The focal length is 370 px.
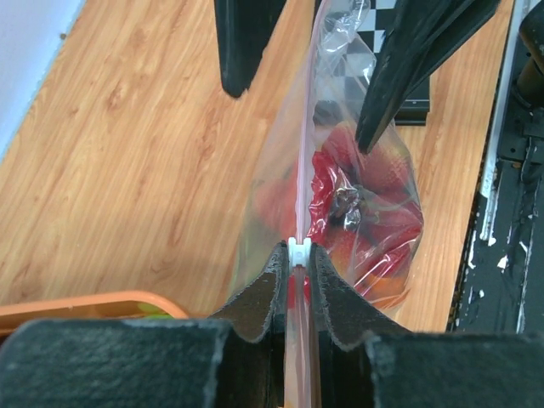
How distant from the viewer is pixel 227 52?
14.4 centimetres

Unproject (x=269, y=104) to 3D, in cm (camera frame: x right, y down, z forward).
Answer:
(-0.2, -14.3, 53.6)

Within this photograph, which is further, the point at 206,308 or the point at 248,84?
the point at 206,308

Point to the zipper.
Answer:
(304, 170)

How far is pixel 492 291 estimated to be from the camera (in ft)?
1.288

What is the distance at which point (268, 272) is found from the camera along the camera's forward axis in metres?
0.108

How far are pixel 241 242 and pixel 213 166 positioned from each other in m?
0.122

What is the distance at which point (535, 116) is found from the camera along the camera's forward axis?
1.388ft

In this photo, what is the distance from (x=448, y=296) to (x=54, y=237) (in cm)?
54.4

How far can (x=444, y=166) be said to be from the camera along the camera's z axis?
447 millimetres

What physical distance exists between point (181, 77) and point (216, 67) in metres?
0.058

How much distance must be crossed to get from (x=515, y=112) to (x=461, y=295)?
239 millimetres

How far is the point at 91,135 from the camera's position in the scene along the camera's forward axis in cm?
60.0

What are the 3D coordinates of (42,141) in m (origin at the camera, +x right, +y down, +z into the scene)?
(-0.366, -0.100, 0.621)

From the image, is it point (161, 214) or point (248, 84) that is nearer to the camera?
point (248, 84)

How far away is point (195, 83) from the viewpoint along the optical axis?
1.900 feet

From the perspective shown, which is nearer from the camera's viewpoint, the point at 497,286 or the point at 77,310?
the point at 77,310

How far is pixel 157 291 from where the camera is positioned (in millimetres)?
495
